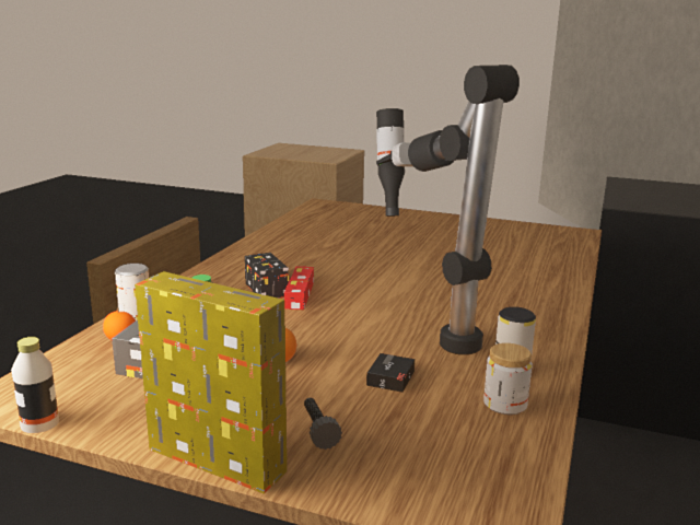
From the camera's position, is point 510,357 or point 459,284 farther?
point 459,284

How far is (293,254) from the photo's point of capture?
1.97 metres

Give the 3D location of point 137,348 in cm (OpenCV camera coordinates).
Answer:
(-38.1, 15.4, 127.0)

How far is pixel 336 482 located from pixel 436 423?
22.8 cm

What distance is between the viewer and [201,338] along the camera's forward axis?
0.96 meters

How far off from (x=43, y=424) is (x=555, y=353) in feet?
3.09

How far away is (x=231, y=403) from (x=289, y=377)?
0.34 m

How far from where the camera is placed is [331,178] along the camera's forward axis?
2.93 meters

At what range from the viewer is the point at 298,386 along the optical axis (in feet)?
4.18

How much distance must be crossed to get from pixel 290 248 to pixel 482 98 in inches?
36.05

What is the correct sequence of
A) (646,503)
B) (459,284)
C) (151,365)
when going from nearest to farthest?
(151,365)
(459,284)
(646,503)

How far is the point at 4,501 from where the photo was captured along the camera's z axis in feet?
7.79

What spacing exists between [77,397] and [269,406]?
449mm

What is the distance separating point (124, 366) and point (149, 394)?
10.74 inches

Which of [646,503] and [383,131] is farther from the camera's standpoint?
[646,503]

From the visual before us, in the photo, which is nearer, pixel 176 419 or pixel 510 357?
pixel 176 419

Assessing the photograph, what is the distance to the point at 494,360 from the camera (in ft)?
3.88

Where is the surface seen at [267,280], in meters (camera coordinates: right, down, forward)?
(-0.190, 0.041, 1.635)

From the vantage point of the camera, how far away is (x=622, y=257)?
2692 mm

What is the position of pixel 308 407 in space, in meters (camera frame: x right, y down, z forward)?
(-0.066, 0.234, 1.153)

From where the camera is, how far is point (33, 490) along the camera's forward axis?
95.73 inches

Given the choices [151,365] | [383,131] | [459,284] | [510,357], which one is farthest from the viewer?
[383,131]

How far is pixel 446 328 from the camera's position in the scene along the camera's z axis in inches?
56.63
